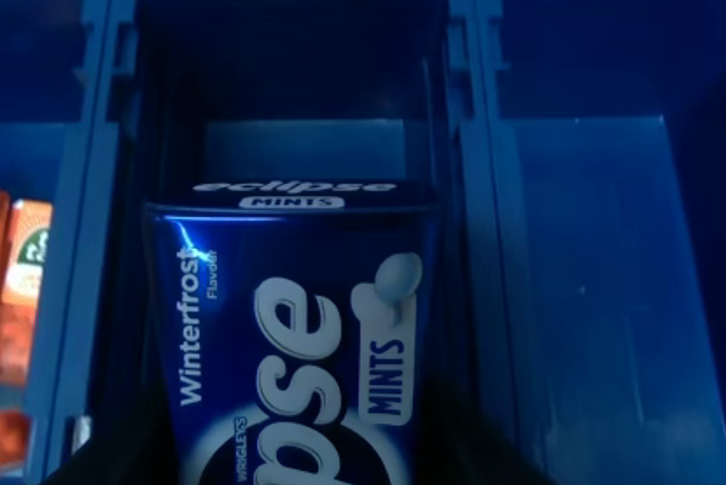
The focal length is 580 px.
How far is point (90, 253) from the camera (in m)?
0.136
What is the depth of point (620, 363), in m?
0.197
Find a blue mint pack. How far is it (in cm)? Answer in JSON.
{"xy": [293, 261], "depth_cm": 6.9}
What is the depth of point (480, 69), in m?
0.148
